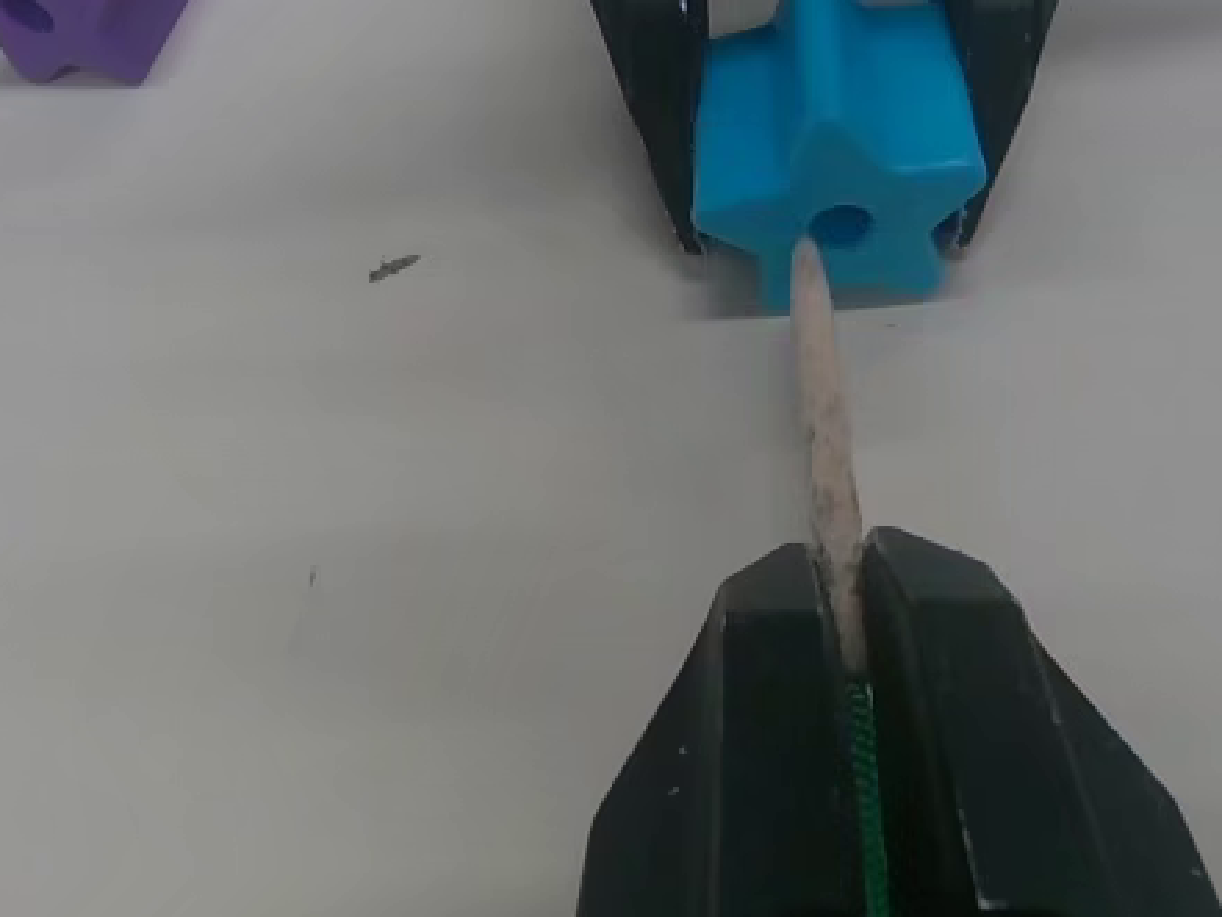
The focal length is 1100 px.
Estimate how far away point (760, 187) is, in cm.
12.0
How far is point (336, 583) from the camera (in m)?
0.126
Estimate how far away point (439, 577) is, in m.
0.125
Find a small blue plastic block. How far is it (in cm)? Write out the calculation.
Position in the image: (835, 114)
Opposite edges: (696, 143), (971, 110)
Size in pixels = sqrt((971 - 696)**2 + (143 - 110)**2) = 277 px
True size ~ 3.1 cm
Depth = focal length * true size / size in pixels = 1100 * 3.1 / 277 = 12.3 cm
